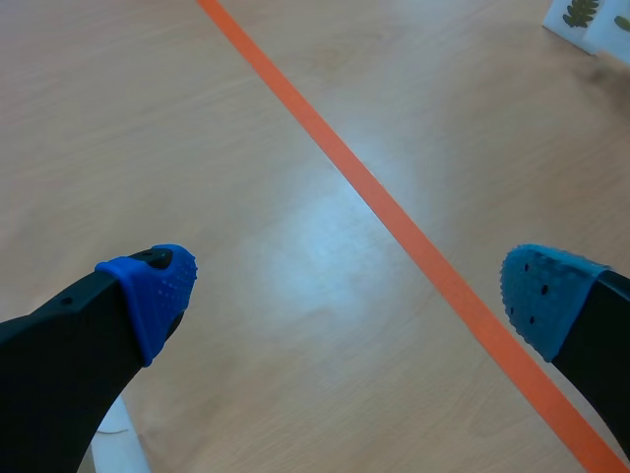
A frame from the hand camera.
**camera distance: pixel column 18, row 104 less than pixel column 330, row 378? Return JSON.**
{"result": false}

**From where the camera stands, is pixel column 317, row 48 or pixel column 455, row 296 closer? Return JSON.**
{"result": "pixel column 455, row 296"}

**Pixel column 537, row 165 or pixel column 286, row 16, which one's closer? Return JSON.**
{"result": "pixel column 537, row 165"}

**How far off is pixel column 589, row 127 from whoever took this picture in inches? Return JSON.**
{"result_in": 12.3}

